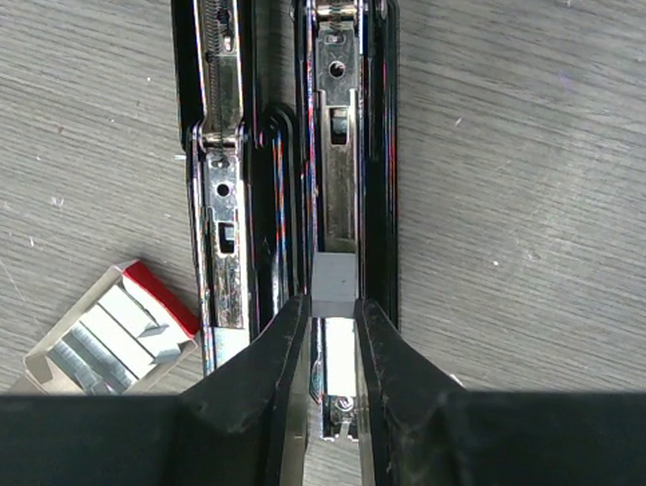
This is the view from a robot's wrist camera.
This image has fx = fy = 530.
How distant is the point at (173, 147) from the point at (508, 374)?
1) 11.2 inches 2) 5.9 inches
2)

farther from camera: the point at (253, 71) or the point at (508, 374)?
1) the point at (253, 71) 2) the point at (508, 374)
2)

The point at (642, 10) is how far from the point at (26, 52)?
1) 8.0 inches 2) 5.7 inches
1)

